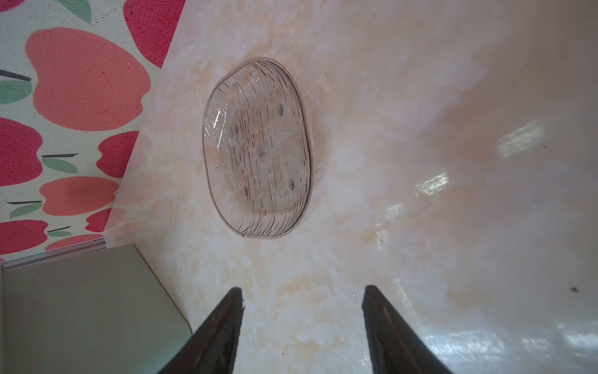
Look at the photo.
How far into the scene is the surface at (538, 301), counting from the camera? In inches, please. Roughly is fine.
Roughly 4 in.
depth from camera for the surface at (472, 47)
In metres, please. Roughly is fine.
About 0.11 m.
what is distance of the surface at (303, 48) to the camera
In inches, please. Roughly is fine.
The depth is 7 in.
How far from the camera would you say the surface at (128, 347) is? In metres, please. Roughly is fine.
The camera is 0.31 m from the surface at (128, 347).
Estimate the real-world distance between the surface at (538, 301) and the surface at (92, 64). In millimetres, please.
Approximately 513 mm.
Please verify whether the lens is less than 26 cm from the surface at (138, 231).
Nope
